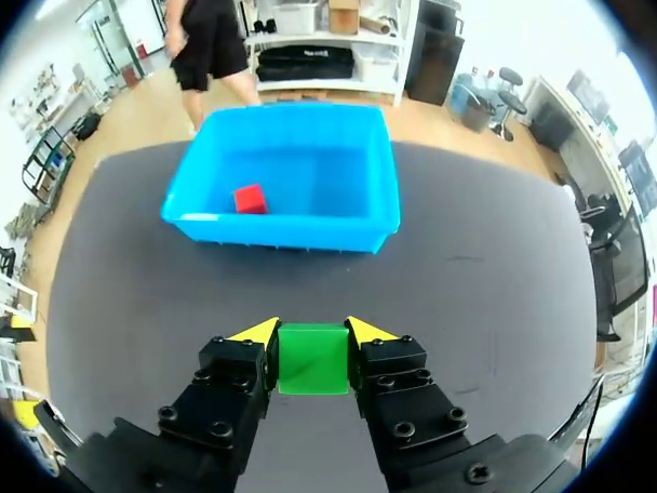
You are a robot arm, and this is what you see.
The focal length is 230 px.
Operator: Point to any tabletop. It may not be in the frame, in which case answer missing.
Robot: (473, 278)
Operator: Estimate depth: the blue plastic box at (278, 234). It may not be in the frame, in which case answer missing.
Robot: Approx. 20.9 cm
Operator: Which one is closer to the lens, the spot at (317, 332) or the spot at (515, 241), in this image?
Robot: The spot at (317, 332)
Operator: distance camera the red cube
It may not be in the frame, in which case answer missing.
Robot: Approx. 23.4 cm
Operator: How far does the camera sit from the spot at (135, 305)?
Robot: Approx. 21.0 cm
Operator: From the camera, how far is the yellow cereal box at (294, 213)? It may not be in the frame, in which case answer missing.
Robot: missing
